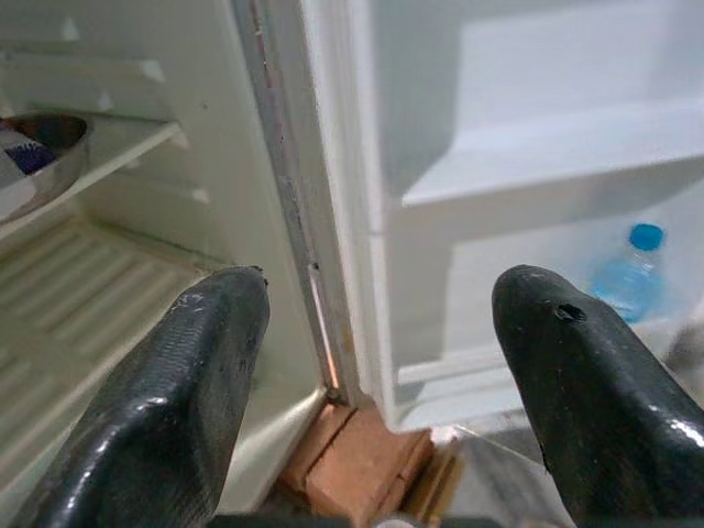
The spot at (x=217, y=233) closer than 100cm to the lens? Reply YES or NO. Answer: YES
Can you tell me which is farther away, the spot at (x=636, y=373) or the spot at (x=287, y=314)? Answer: spot at (x=287, y=314)
Quick sanity check: the spot at (x=540, y=152) more than 30cm out from the camera? Reply YES or NO. Answer: YES
Could you estimate how far the spot at (x=349, y=433) is from the camera, in cm? Number only. Answer: 66.3
